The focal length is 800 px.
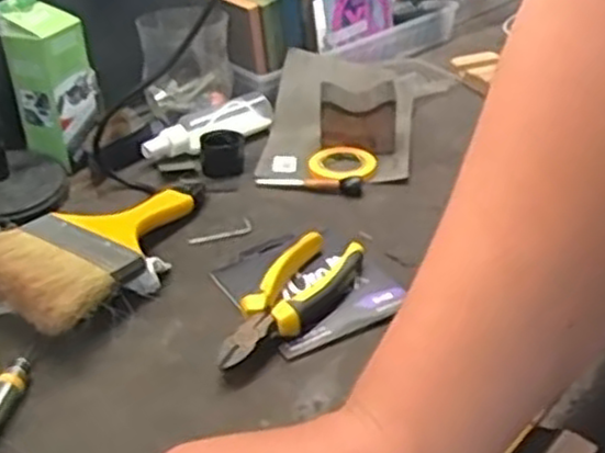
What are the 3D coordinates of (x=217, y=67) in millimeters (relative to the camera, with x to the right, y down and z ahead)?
(-86, -163, 812)

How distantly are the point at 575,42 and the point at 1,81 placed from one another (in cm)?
51.0

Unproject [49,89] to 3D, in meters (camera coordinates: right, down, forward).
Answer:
(-0.226, -0.123, 0.701)

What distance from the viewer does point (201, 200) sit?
2.270 feet

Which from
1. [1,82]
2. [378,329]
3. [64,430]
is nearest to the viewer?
[64,430]

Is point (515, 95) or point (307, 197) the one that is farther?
point (307, 197)

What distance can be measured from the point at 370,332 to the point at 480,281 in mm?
253

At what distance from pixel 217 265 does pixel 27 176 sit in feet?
0.693

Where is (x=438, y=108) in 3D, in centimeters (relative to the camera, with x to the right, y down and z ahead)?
(14.5, -12.7, 86.5)

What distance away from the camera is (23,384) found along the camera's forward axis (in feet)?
1.625

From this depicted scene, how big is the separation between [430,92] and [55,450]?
578 mm

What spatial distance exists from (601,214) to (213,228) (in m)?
0.405

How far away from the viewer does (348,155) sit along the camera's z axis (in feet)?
2.497

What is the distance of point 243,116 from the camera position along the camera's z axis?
80.7 cm

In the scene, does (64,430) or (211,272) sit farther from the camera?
(211,272)

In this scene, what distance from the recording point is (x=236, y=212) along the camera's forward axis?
0.686 meters

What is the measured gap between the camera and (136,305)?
0.578 meters

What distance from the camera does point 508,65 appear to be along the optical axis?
1.084 feet

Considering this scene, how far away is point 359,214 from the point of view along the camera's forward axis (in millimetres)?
678

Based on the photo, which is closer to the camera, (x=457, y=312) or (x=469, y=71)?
(x=457, y=312)

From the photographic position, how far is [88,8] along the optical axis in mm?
786

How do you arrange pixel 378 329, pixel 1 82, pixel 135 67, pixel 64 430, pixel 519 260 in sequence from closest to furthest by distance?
pixel 519 260
pixel 64 430
pixel 378 329
pixel 1 82
pixel 135 67
